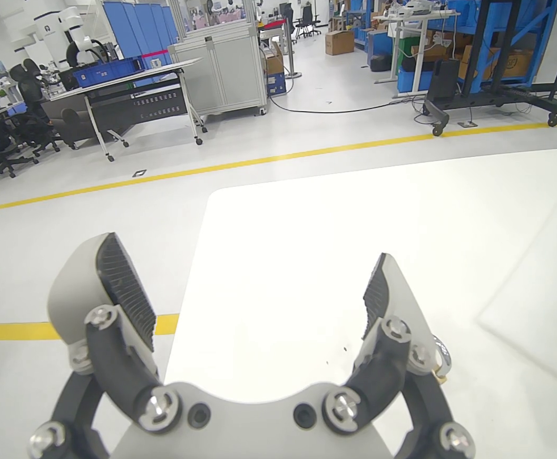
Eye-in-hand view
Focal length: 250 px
Please report the distance between the lens and the spot at column 419, row 146. Give it in m. Roughly is fine. Digits only. 1.9
distance from camera to the spot at column 498, row 138 in m? Roughly is fine. Digits only. 1.9
Measure the spot at column 419, row 146 to the spot at column 484, row 61, straight line. Give it in m. Roughly is fine. Digits only. 1.1
how far is it the spot at column 498, row 138 to the spot at column 439, row 85
Give it in m. Roughly is fine. Digits only. 0.6
